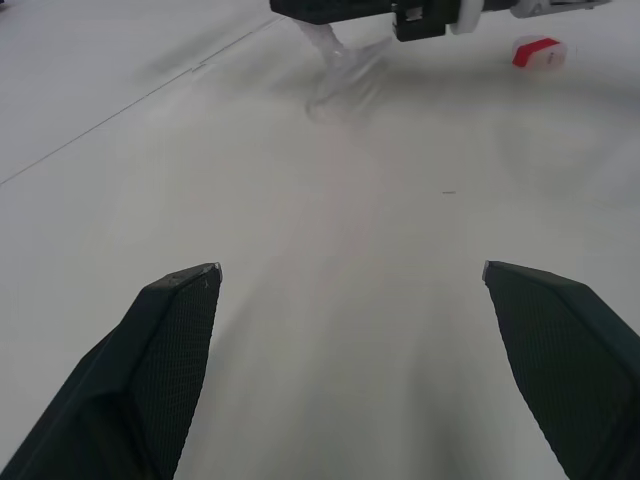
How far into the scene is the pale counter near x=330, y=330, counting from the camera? I'd estimate 0.155 metres.
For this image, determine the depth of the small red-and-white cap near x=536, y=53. It's about 0.297 metres away.
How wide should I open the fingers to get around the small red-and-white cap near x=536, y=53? About 0.041 metres across.
